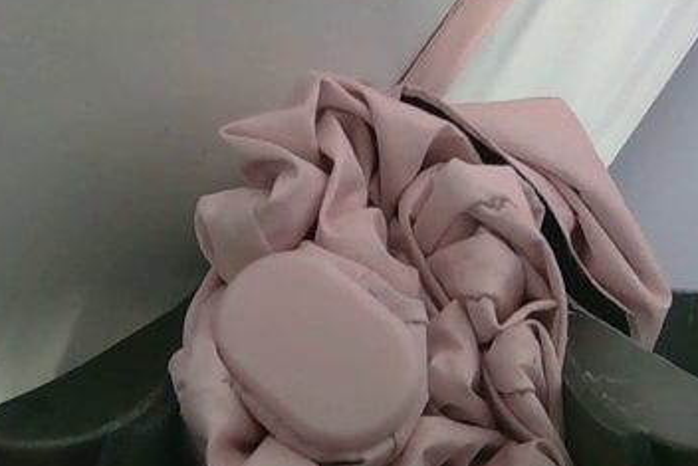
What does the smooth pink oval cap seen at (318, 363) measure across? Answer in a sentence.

I'd put it at 24 mm.

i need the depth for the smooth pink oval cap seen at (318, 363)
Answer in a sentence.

That's 82 mm.

